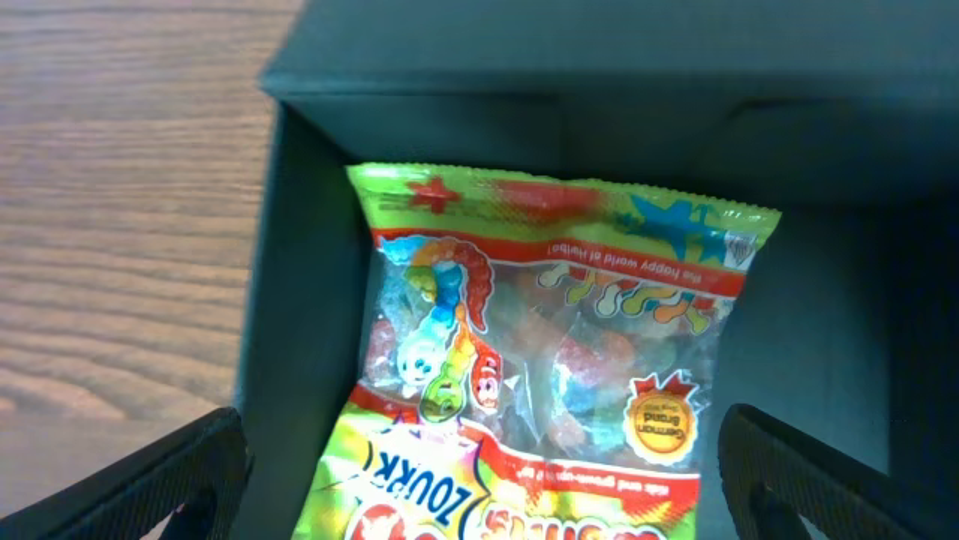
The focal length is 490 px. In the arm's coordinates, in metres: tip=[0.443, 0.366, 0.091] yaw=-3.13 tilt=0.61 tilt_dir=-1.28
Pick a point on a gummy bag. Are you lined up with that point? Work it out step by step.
Gummy bag: at (555, 285)
Where the gripper would land if it went straight down: (515, 404)
Error right in the image ≈ 0.014 m
Error up in the image ≈ 0.040 m
Image right, in the arm's axes = (cos(yaw), sin(yaw)) = (cos(-3.13), sin(-3.13)) = (-1.000, -0.012)
Image up, in the arm's axes = (-sin(yaw), cos(yaw)) = (0.012, -1.000)
Move = error right · image right + error up · image up = 0.014 · (-1.000, -0.012) + 0.040 · (0.012, -1.000) = (-0.014, -0.040) m
Goal = tip + move = (0.443, 0.366) + (-0.014, -0.040) = (0.429, 0.326) m
Distance to move = √((-0.014)² + (-0.040)²) = 0.042 m
Lined up (within 0.02 m)? 0.042 ≥ 0.02, so no
